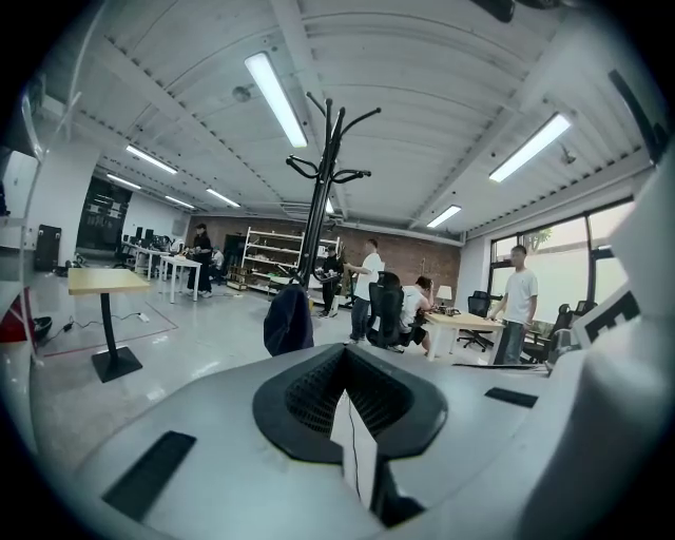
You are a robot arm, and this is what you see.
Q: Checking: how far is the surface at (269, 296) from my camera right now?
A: 414.9 centimeters
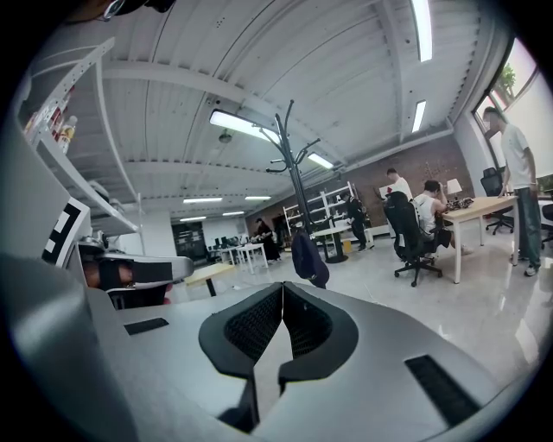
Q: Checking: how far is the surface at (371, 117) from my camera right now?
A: 205.4 centimeters
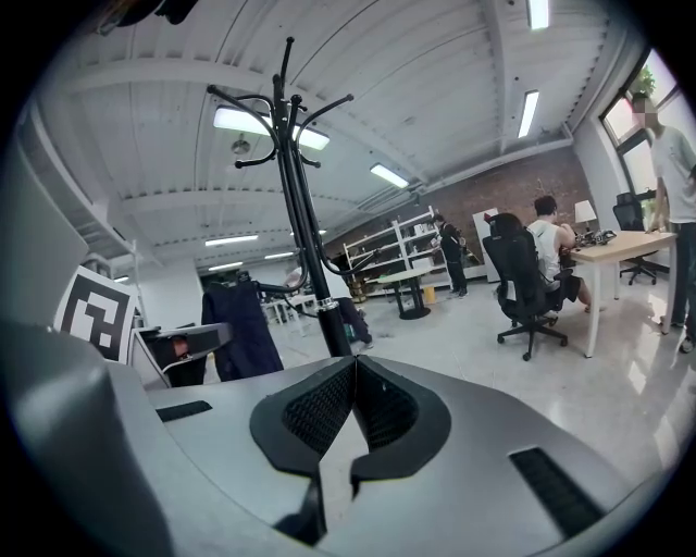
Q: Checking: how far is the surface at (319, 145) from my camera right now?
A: 155.9 centimeters
